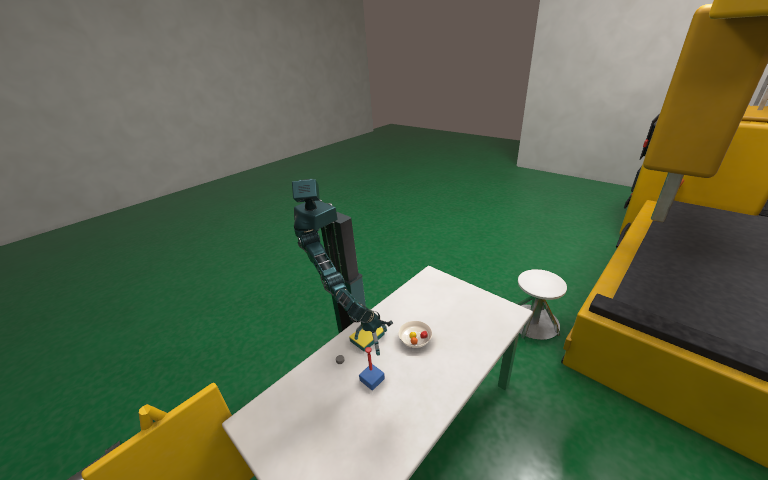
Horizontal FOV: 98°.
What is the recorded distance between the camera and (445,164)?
7.02 metres

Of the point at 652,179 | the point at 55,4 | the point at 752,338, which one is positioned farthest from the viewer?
the point at 55,4

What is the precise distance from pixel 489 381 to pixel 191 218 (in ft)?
16.99

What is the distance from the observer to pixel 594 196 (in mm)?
5253

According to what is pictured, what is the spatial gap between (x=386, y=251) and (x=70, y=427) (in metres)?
3.22

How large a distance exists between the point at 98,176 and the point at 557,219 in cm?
743.8

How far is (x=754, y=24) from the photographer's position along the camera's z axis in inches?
78.07

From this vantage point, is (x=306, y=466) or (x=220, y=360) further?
(x=220, y=360)

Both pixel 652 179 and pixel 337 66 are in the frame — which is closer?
pixel 652 179

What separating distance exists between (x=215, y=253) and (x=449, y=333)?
3.67m

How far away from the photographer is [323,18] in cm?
780.4

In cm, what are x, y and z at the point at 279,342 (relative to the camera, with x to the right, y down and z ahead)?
(-96.1, 94.3, 307.6)

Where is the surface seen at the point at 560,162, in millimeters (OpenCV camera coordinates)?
(3199, -1405, 6061)

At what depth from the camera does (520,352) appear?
2805mm

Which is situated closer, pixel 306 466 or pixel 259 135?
pixel 306 466

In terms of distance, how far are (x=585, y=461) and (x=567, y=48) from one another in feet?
18.68

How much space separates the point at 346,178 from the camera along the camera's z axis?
6.69 metres

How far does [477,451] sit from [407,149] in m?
6.98

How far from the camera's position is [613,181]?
561.3 cm

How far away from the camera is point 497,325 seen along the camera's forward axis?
2.07 meters

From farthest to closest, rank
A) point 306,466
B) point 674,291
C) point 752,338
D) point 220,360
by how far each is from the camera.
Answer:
point 220,360 > point 674,291 > point 752,338 > point 306,466

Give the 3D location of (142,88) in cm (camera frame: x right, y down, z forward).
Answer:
(-418.0, -262.2, 578.7)

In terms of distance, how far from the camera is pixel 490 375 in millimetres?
2636
